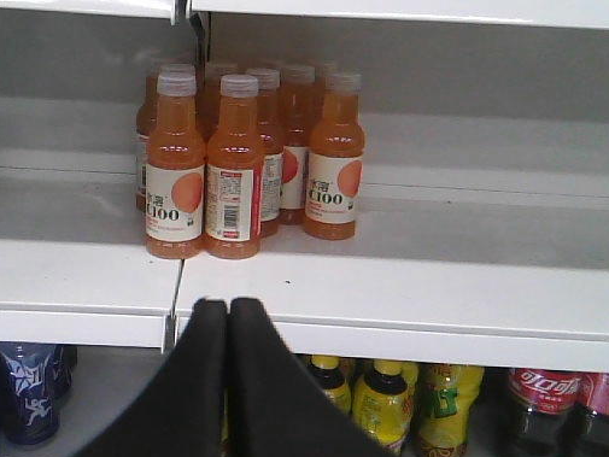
Operator: To grasp the orange bottles, what opening width is needed?
Robot: 0.06 meters
Operator: What's the camera's distance to the orange bottles?
Robot: 0.62 meters
Operator: how long is the orange bottles actually, not in the image
Robot: 0.20 meters
